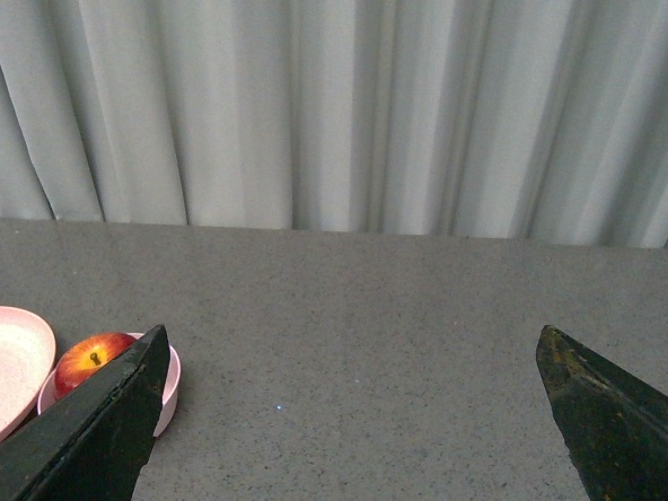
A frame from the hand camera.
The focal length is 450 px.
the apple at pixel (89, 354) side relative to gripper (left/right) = left
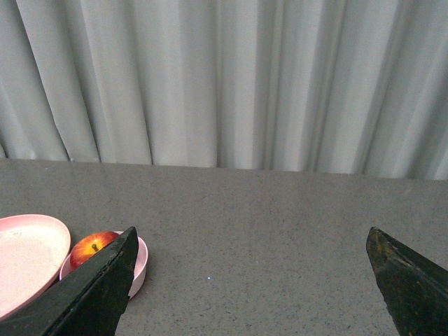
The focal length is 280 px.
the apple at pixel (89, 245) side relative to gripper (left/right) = left
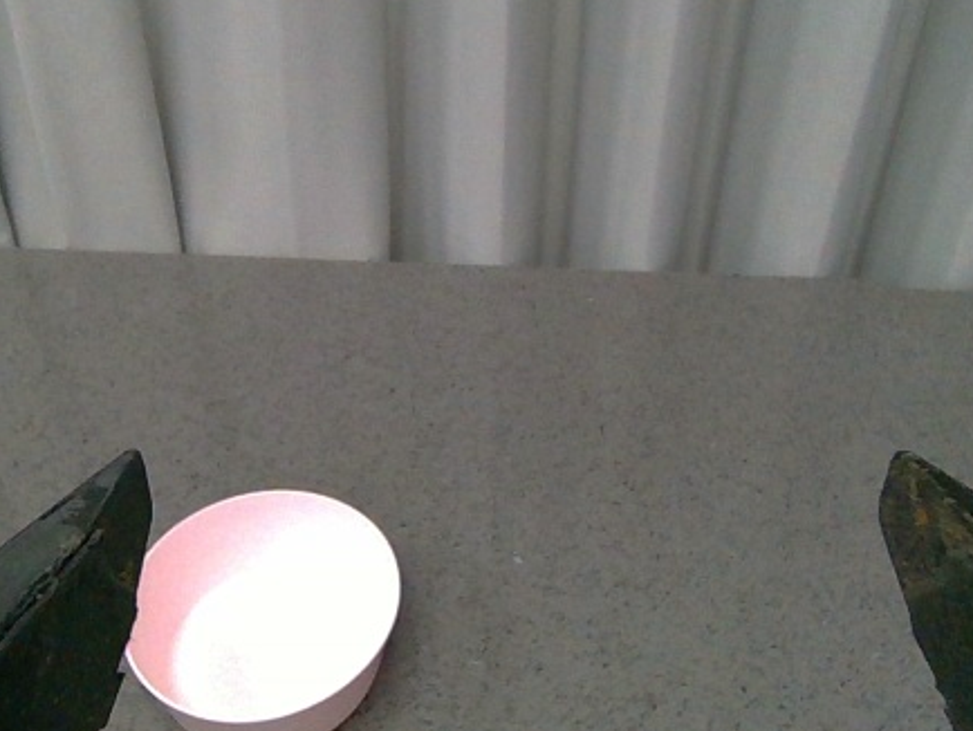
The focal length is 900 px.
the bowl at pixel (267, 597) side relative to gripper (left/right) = left
